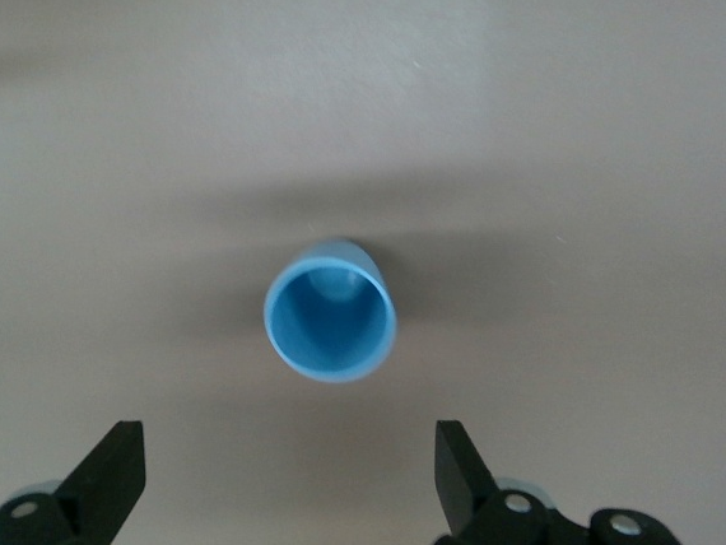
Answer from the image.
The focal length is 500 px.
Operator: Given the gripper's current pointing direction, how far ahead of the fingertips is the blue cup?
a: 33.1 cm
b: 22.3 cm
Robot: b: 22.3 cm
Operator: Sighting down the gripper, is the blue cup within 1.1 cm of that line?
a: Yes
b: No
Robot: b: No
